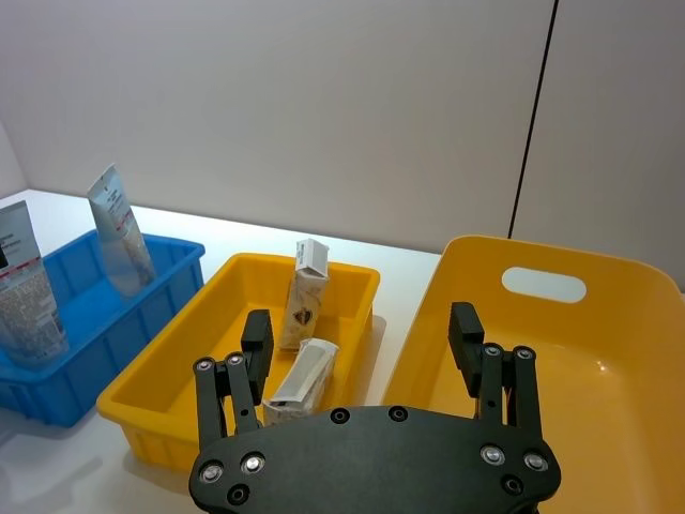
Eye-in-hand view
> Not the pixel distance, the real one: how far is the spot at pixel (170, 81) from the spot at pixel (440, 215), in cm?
45 centimeters
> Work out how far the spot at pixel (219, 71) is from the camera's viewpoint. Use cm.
59 centimeters
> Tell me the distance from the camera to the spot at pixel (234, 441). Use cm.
11 centimeters
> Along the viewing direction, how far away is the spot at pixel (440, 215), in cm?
61 centimeters
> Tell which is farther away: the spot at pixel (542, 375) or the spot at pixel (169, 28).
the spot at pixel (169, 28)
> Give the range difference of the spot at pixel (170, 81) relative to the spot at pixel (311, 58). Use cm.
8 centimeters
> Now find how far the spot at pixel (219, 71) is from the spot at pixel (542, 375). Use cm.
56 centimeters
